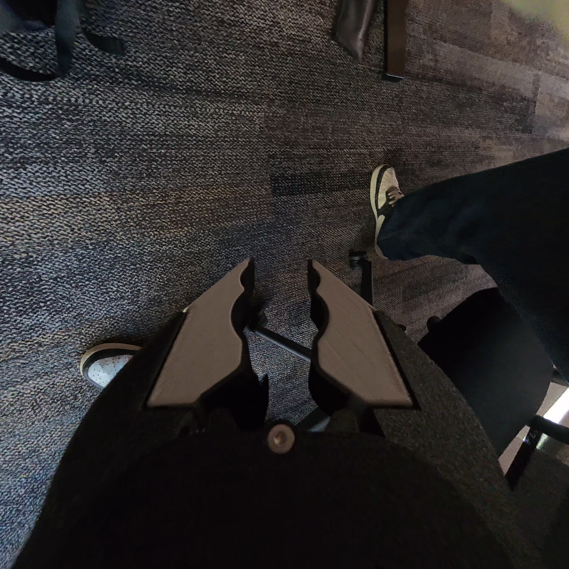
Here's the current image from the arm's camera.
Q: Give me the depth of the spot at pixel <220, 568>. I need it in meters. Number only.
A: 0.036
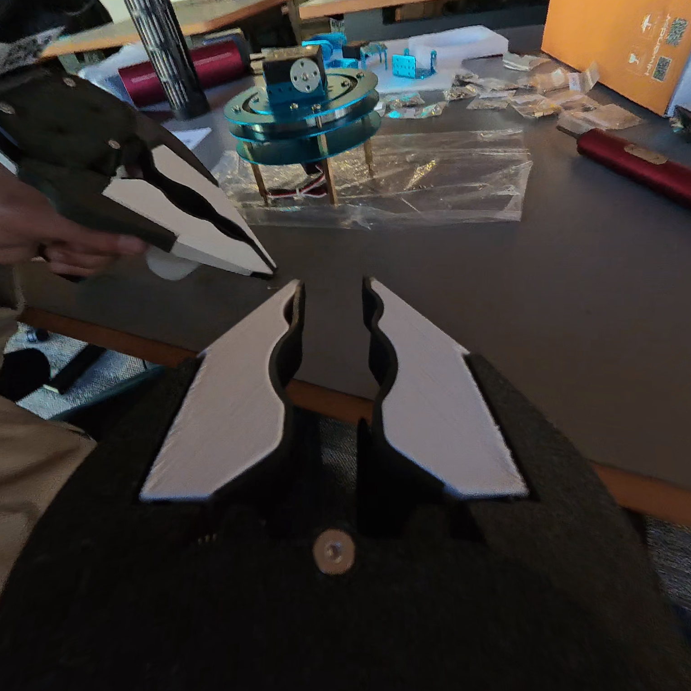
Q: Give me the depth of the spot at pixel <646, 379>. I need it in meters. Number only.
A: 0.163
